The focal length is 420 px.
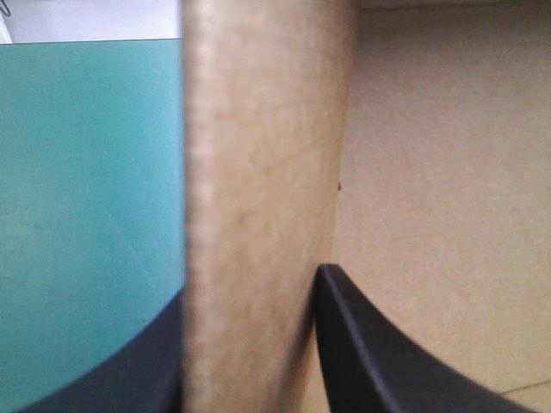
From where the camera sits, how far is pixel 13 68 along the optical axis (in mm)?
464

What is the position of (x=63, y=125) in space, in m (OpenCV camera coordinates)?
(-0.211, -0.061, 0.434)

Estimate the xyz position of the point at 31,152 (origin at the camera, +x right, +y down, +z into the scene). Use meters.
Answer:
(-0.233, -0.032, 0.417)

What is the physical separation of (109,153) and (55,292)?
0.14 metres

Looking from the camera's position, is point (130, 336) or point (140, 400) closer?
point (140, 400)

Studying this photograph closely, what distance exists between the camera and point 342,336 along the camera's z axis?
8.9 cm

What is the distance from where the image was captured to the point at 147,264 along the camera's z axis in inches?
14.59

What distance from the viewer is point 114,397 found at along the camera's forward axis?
61mm

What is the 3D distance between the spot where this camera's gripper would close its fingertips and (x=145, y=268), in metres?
0.28

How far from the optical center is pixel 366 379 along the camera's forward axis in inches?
2.72

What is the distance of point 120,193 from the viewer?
40.3 cm

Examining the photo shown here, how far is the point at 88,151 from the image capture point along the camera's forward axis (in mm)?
422

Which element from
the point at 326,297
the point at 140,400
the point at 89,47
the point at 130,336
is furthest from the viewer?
the point at 89,47

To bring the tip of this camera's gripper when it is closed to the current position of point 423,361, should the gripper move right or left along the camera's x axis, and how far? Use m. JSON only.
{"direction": "right", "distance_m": 0.024}

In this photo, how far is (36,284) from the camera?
0.36 metres

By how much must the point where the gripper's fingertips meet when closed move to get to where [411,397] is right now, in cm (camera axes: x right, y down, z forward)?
(1.8, -0.1, -5.9)

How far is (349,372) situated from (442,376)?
1.9cm

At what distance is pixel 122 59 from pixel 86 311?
27.7cm

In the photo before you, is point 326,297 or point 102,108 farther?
point 102,108

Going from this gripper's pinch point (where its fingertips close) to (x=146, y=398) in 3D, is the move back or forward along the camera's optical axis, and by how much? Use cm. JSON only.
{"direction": "back", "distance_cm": 6.0}

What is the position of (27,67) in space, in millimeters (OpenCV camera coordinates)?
(-264, -128, 466)

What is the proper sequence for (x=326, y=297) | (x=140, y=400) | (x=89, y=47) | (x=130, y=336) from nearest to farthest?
1. (x=140, y=400)
2. (x=326, y=297)
3. (x=130, y=336)
4. (x=89, y=47)

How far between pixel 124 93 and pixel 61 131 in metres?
0.07

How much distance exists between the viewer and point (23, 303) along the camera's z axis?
1.144 feet

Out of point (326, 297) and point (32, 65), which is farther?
point (32, 65)

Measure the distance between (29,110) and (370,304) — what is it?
1.476 feet

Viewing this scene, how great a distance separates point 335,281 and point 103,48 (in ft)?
1.53
